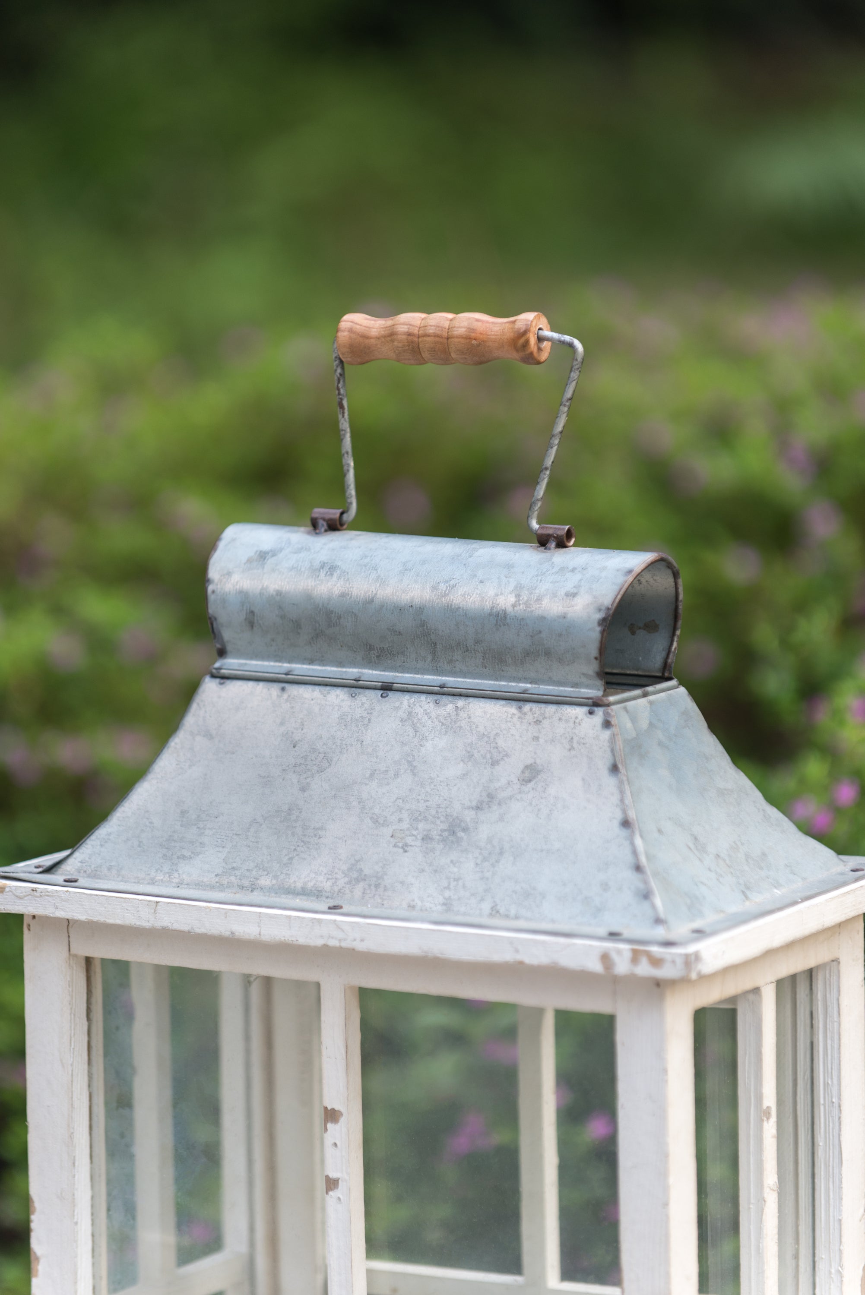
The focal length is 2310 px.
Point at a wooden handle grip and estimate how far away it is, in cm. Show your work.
Location: (443, 339)
Opposite edges: (337, 339), (549, 342)
Size in the image = √((549 − 337)² + (342 − 339)²) = 212 px
Real size ≈ 9.3 cm
Depth = focal length × real size ÷ size in the image = 2310 × 9.3 ÷ 212 = 101.3 cm
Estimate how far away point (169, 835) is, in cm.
97.5
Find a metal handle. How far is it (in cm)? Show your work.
Location: (558, 426)
Opposite edges: (343, 450), (566, 418)
Size in the image = √((566 − 343)² + (450 − 418)²) = 225 px
Real size ≈ 9.6 cm
Depth = focal length × real size ÷ size in the image = 2310 × 9.6 ÷ 225 = 98.6 cm
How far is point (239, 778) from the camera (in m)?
0.975
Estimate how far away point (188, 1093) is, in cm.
105.5
